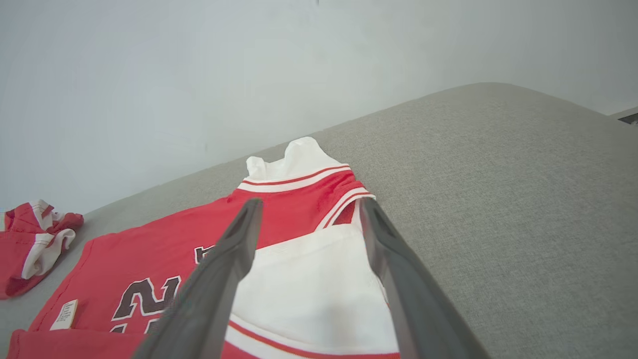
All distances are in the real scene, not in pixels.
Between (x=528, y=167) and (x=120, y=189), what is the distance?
87.0cm

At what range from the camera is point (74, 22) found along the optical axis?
461 mm

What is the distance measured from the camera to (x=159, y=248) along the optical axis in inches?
11.72

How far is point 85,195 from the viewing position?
684 millimetres

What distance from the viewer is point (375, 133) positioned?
347mm

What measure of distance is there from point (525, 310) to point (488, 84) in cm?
35.1

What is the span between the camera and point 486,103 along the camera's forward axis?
314 mm

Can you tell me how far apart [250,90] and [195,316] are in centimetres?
55.7

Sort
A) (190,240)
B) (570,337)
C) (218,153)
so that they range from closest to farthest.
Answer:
(570,337) < (190,240) < (218,153)

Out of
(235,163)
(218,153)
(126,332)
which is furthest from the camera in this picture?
(218,153)

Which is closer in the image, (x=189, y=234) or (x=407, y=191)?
(x=407, y=191)

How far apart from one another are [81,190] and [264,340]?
827 mm

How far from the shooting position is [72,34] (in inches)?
18.58

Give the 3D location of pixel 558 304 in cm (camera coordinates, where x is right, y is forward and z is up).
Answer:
(13.6, 13.3, -6.1)

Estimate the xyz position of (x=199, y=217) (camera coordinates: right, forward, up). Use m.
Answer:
(-0.156, 0.319, -0.025)

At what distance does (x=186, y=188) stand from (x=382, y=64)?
45.2cm

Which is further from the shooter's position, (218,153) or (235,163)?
(218,153)

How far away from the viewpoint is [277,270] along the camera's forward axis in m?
0.201

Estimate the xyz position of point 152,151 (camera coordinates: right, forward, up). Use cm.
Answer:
(-42.0, 61.3, 11.7)

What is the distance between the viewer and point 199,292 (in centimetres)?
6.6

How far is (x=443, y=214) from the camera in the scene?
203 millimetres

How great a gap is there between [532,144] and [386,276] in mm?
248

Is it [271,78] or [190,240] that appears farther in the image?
[271,78]
